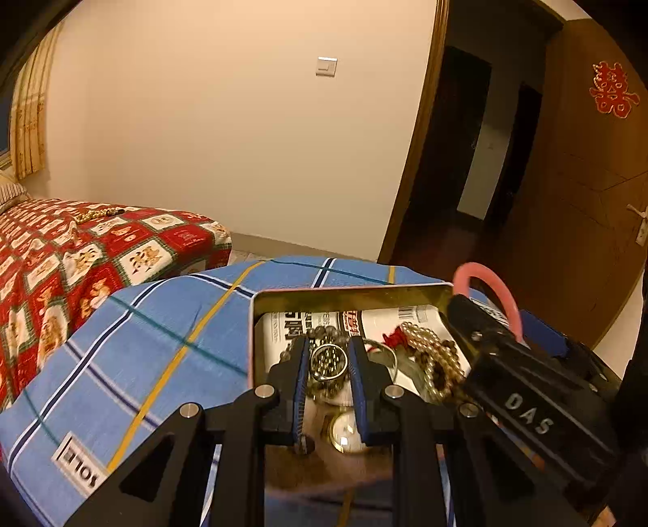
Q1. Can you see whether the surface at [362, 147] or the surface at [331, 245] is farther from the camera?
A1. surface at [331, 245]

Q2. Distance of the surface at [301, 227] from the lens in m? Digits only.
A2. 1.29

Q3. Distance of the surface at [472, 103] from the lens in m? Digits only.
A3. 1.83

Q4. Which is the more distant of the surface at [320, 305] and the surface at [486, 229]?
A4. surface at [486, 229]

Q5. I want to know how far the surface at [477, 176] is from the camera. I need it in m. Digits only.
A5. 2.32

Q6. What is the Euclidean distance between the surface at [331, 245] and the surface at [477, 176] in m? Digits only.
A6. 2.23

